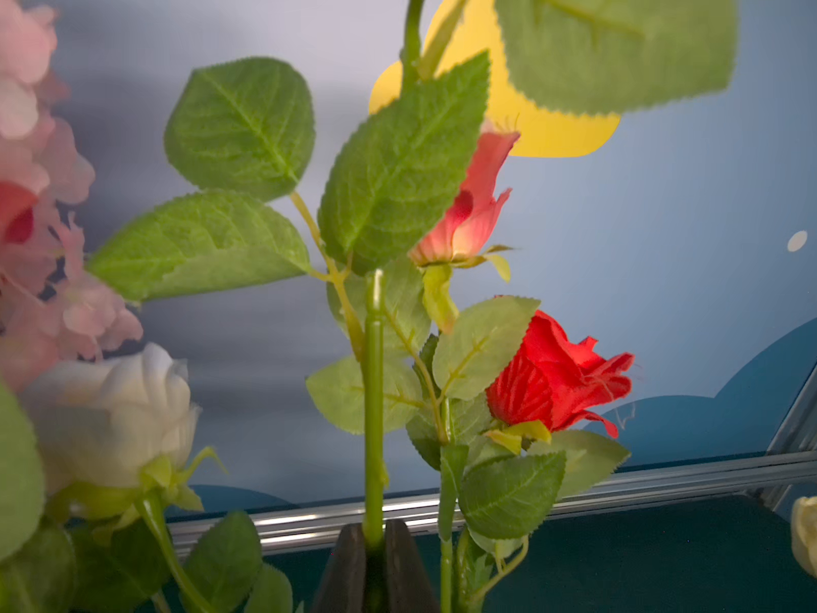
Which way must you shift to be aligned with the green stem at (x=149, y=505): left or right? Left.
From the wrist camera view, is the white rose at (x=112, y=411) on the gripper's left side? Answer yes or no. Yes.
What forward advance puts the fingertips level with the white rose at (x=112, y=411)? 3 centimeters.
